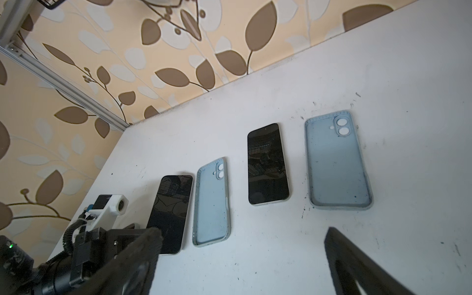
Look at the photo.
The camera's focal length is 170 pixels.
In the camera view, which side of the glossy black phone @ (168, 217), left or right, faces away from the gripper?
Left
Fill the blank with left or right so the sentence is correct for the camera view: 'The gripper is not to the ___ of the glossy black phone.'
Left
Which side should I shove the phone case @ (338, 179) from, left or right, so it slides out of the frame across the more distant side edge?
Right
